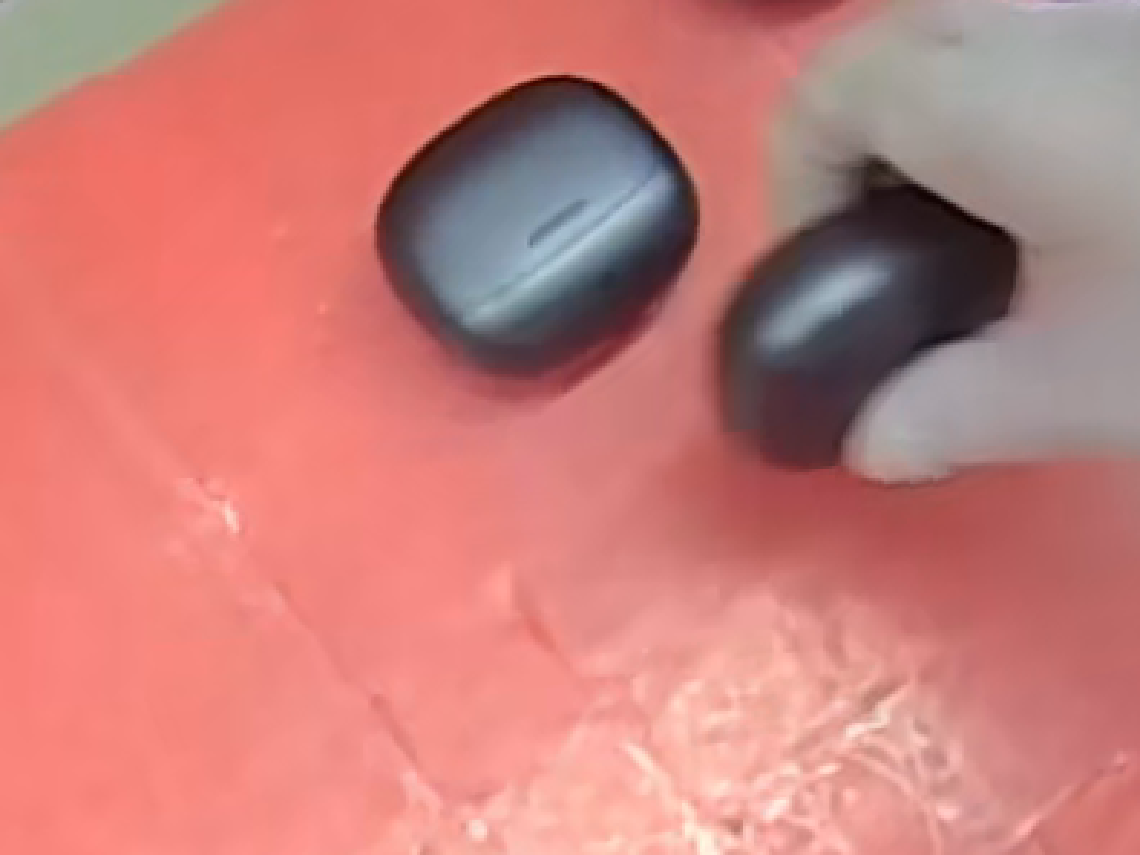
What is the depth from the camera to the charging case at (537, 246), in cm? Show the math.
Edges: (422, 326), (664, 137)
Actual span across the view: about 6.0 cm
Span in the image = sqrt((664 - 422)^2 + (326 - 137)^2) = 307 px
Focal length: about 1910 px
Distance from the camera = focal length * actual span / span in the image = 1910 * 6.0 / 307 = 37.3 cm
